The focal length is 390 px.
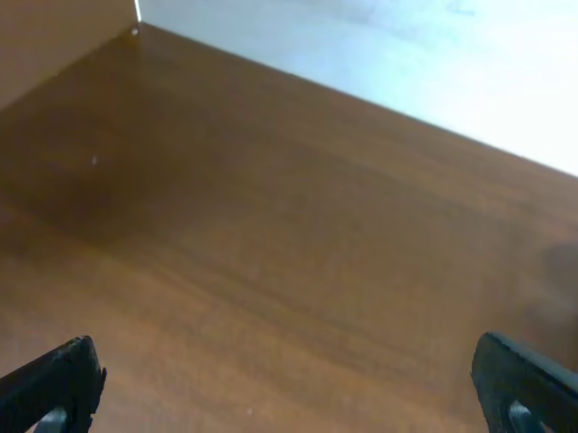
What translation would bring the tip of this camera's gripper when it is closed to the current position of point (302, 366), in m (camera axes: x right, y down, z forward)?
(0.013, 0.109, 0.276)

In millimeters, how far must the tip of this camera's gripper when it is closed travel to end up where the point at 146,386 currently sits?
303

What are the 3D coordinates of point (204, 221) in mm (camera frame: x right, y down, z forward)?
(-100, 6, 462)

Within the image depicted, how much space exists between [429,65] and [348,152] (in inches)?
6.87

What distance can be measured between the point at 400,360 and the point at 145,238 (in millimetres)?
301

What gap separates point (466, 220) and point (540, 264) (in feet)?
0.326

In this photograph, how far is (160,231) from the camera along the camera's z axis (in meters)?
0.447

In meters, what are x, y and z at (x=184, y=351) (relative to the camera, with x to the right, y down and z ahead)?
(-0.098, 0.128, 0.368)

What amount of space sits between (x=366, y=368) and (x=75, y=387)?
1.095ft

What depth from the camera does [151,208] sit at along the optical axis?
0.466 meters

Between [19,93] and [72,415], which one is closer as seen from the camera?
[72,415]

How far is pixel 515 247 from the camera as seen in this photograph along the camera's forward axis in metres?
0.488

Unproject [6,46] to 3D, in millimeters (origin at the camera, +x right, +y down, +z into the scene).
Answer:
(-380, -229, 525)

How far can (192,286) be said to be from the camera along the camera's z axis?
1.344 ft

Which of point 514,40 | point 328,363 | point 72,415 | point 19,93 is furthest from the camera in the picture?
point 19,93

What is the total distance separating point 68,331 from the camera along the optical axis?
1.206 ft

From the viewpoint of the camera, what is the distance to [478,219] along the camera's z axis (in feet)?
1.674

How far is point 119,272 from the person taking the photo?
0.411 meters

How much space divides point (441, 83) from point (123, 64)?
0.504 meters

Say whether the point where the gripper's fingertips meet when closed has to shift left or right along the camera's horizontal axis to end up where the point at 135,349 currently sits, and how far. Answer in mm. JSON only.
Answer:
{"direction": "left", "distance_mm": 143}

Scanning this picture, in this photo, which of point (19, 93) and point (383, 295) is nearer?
point (383, 295)

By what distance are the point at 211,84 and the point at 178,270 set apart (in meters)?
0.341

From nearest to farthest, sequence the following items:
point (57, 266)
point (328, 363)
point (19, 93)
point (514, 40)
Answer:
1. point (328, 363)
2. point (57, 266)
3. point (514, 40)
4. point (19, 93)

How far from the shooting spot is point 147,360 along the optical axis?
14.15 inches

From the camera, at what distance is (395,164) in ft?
1.836

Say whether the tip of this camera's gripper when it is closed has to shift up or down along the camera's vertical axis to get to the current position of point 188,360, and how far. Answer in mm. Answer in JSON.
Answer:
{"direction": "down", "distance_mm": 100}

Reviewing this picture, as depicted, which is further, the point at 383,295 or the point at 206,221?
the point at 206,221
